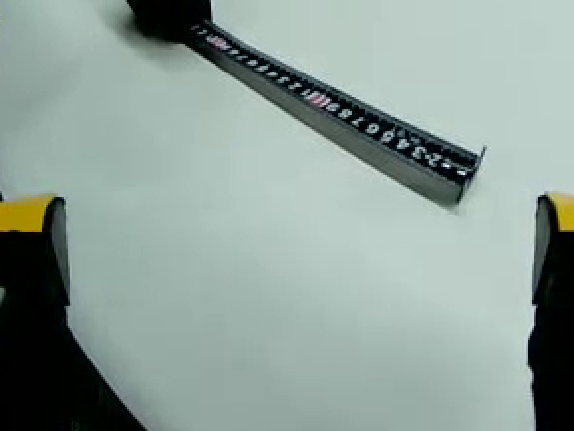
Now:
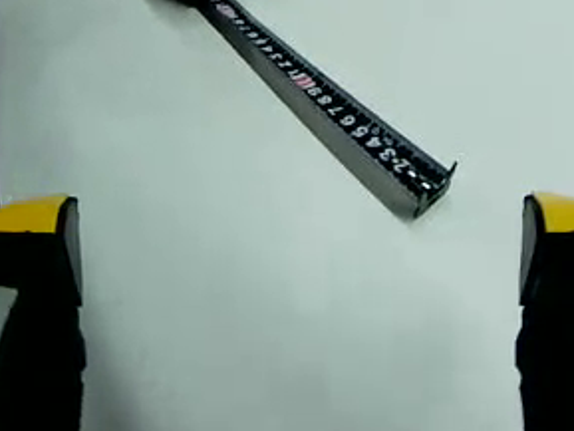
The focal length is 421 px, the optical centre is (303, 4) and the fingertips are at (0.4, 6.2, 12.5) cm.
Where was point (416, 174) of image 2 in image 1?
[450, 165]
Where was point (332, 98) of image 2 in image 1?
[351, 111]
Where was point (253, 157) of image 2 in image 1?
[271, 179]
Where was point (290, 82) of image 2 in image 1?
[306, 103]
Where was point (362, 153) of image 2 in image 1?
[395, 156]
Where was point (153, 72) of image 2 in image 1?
[158, 115]
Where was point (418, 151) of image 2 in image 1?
[446, 144]
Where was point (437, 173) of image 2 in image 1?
[469, 160]
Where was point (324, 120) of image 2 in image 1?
[350, 132]
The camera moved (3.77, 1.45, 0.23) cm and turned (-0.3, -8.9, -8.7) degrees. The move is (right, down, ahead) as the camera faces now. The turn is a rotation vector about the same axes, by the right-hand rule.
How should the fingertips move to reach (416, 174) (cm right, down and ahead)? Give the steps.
Same point in image 1: (450, 165)
Lens distortion: large, but it mostly cancels out here
With the camera's turn undone = (450, 165) rotated by (0.3, 8.9, 8.7) degrees = (499, 200)
Disparity in x = 499 − 416 = 83 px
Pixels from centre = 499 − 303 = 196 px
Depth = (focal length × move right − pixels from centre × move ahead) / disparity = (421 × 3.77 − 196 × 0.23) / 83 = (1587.17 − 45.08) / 83 = 1542.09 / 83 = 18.6 cm
Right of the camera ≈ 5.4 cm
Down from the camera ≈ 8.2 cm
Offset = (right, down, depth) − fingertips = (5.4, 8.2, 18.6) − (0.4, 6.2, 12.5) = (5.0, 2.0, 6.1) cm
Would closing now pinch that exact spot? no
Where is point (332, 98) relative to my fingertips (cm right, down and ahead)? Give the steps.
Same point in image 1: (351, 111)
Lens distortion: small
With the camera's turn undone = (351, 111) rotated by (0.3, 8.9, 8.7) degrees = (401, 123)
Disparity in x = 401 − 332 = 69 px
Pixels from centre = 401 − 303 = 98 px
Depth = (focal length × move right − pixels from centre × move ahead) / disparity = (421 × 3.77 − 98 × 0.23) / 69 = (1587.17 − 22.54) / 69 = 1564.63 / 69 = 22.7 cm
Right of the camera = (x − centre x) × depth / focal length = (332 − 303) × 22.7 / 421 = 1.6 cm
Down from the camera = (y − centre y) × depth / focal length = (98 − 4) × 22.7 / 421 = 5.1 cm
Offset = (right, down, depth) − fingertips = (1.6, 5.1, 22.7) − (0.4, 6.2, 12.5) = (1.2, -1.1, 10.2) cm
Would closing now pinch that exact spot? no
